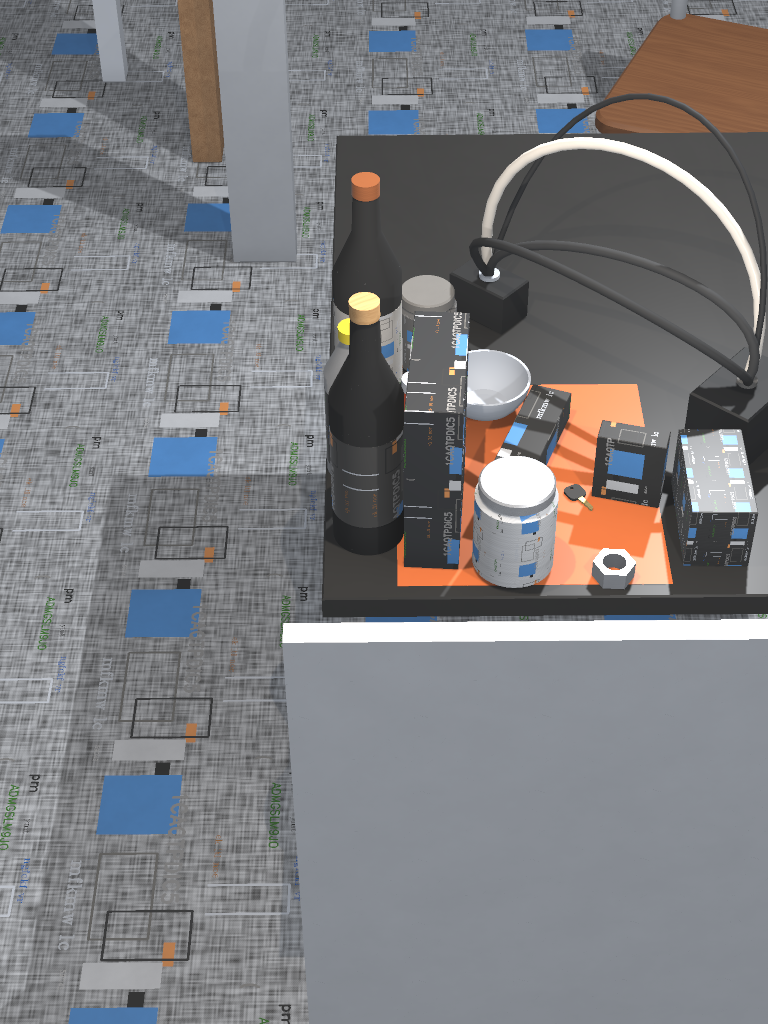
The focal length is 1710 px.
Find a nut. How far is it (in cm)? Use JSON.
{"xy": [613, 561], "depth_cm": 178.0}
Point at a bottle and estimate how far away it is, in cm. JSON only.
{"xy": [366, 439], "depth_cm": 169.2}
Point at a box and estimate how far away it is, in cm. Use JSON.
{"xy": [630, 463], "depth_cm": 182.0}
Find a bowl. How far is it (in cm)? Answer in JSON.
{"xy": [495, 384], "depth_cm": 199.5}
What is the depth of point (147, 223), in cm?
338.8
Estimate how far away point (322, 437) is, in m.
2.91
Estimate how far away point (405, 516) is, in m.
1.74
